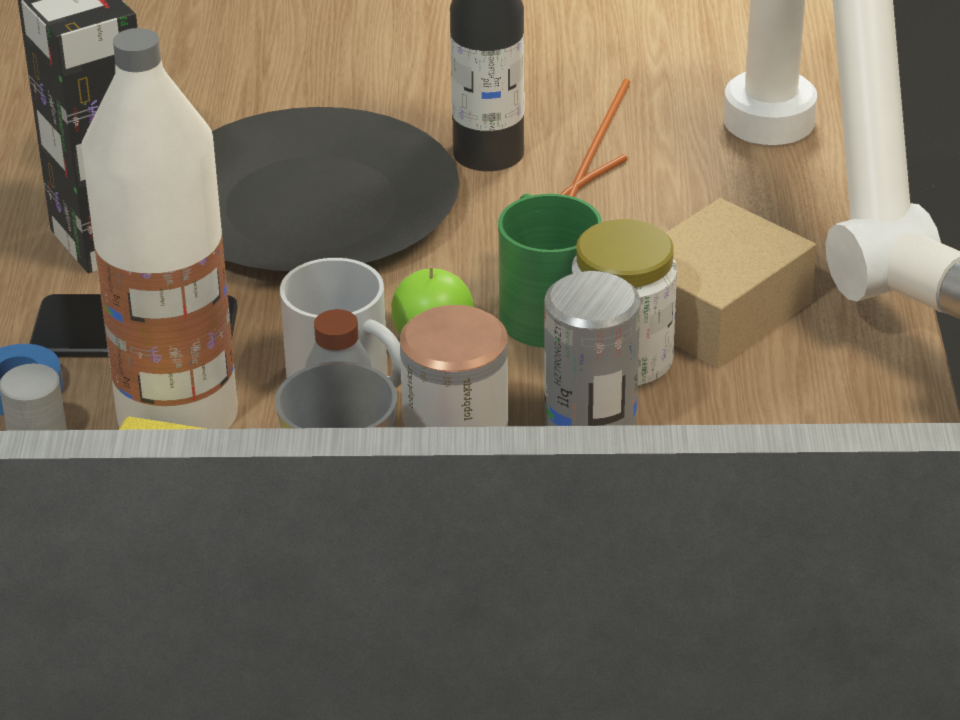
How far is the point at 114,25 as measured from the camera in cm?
183.1

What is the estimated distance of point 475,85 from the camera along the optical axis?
2001mm

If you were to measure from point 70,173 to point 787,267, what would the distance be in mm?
551

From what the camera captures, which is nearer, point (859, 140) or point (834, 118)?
point (859, 140)

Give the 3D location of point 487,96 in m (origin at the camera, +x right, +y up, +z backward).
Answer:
(0.006, 0.215, -2.005)

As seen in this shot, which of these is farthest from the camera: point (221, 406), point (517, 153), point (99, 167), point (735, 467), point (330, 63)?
point (330, 63)

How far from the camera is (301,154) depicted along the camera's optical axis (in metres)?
2.065

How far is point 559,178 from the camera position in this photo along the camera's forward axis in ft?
6.691

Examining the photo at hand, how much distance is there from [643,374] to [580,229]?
0.442ft

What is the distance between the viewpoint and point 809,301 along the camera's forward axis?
6.207 feet

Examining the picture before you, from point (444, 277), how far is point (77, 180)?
29.7 cm

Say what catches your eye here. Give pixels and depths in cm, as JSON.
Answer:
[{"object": "bottle", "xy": [159, 245], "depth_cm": 165.7}]

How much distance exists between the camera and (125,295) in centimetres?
168.7

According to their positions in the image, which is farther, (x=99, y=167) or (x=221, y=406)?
(x=221, y=406)

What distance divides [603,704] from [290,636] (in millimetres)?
157

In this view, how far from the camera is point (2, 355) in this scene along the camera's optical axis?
1.824 meters

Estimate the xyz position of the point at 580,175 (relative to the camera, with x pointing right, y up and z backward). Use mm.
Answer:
(83, 152, -2031)

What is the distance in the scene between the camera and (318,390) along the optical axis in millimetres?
1677
